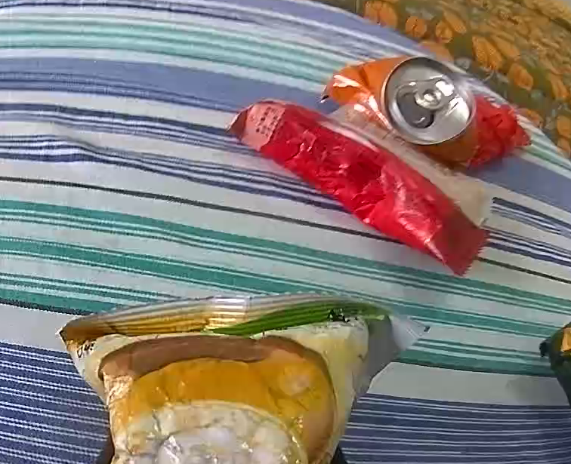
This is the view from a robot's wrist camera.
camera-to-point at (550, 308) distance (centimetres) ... 22
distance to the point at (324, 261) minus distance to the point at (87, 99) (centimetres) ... -3
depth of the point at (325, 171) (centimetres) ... 21
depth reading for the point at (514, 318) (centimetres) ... 20
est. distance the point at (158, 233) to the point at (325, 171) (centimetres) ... 8
